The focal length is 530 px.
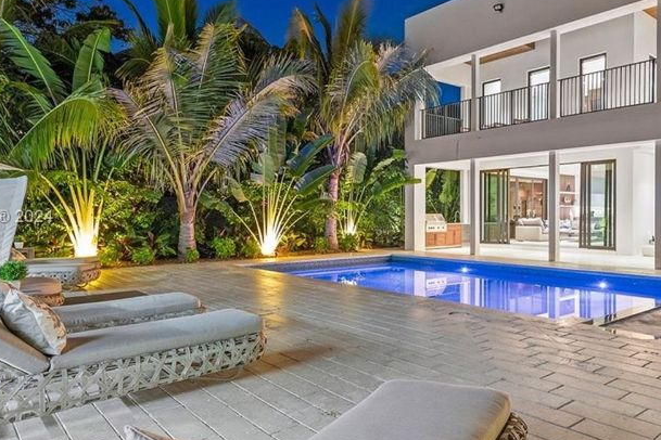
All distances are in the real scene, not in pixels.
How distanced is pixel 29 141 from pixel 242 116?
373cm

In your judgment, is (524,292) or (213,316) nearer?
(213,316)

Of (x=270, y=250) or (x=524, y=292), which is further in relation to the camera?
(x=270, y=250)

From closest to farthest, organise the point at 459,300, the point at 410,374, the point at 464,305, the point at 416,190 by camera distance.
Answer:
1. the point at 410,374
2. the point at 464,305
3. the point at 459,300
4. the point at 416,190

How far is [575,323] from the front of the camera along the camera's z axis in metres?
5.58

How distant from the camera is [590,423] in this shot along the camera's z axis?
3.05 m

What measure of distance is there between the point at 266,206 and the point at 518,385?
11215 mm

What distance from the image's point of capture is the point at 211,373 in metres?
4.62

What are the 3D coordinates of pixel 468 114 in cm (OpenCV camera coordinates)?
(409, -308, 1491)

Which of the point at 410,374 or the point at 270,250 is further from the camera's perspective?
the point at 270,250

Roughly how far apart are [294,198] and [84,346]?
35.2 ft

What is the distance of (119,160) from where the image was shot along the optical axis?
1285 centimetres

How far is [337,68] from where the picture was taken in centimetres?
1470

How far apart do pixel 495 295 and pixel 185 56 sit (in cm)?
810

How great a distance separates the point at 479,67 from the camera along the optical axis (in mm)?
14914

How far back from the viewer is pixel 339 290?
28.7 feet

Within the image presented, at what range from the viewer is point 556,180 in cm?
1212

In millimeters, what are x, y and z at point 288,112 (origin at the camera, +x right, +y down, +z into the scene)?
(-834, -2540, 12950)

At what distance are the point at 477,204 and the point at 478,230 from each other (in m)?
0.73

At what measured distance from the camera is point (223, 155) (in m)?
12.8

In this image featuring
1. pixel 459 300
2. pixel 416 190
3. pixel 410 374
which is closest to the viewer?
pixel 410 374

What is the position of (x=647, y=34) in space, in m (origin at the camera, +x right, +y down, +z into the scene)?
(8.22, -4.86, 12.32)

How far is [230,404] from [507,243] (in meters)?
15.3
